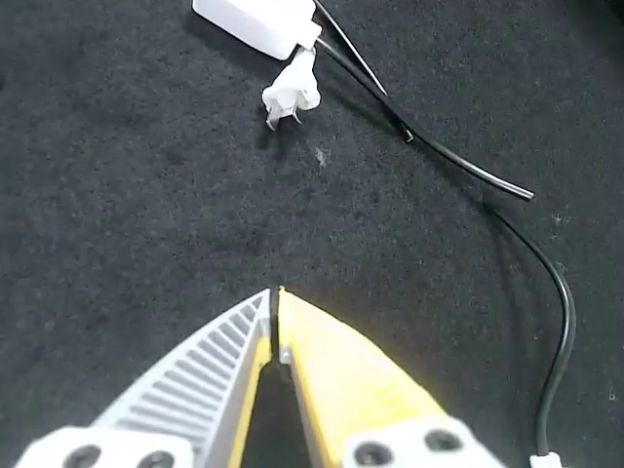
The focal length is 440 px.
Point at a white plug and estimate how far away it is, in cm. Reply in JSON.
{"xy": [293, 92], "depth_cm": 18.7}
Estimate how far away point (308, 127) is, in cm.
20.3
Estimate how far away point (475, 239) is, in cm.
21.8
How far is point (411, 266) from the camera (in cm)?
19.9
